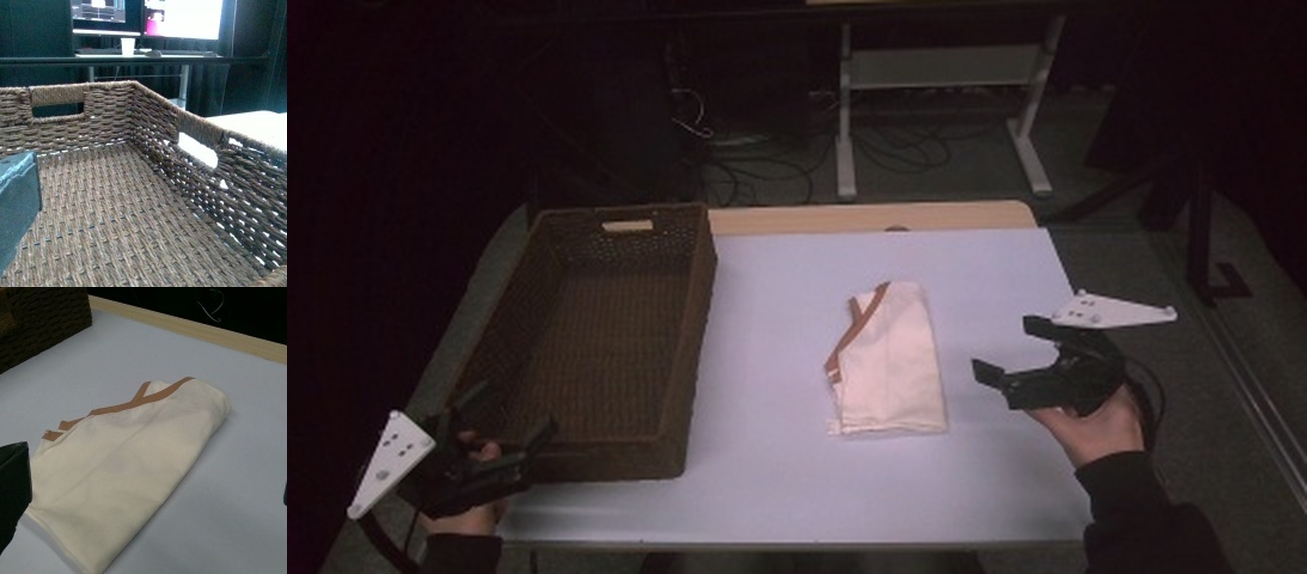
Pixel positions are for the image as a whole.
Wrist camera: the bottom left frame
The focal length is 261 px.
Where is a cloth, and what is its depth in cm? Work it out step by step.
Pixel: (129, 460)
Edge pixels: (41, 540), (182, 378)
Size in the image = √((182 − 41)² + (540 − 378)²) = 215 px
Real size ≈ 23.0 cm
Distance = focal length × real size / size in the image = 261 × 23.0 / 215 = 27.9 cm
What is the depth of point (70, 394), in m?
0.366
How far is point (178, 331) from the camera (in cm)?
50.8
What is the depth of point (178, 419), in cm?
29.0
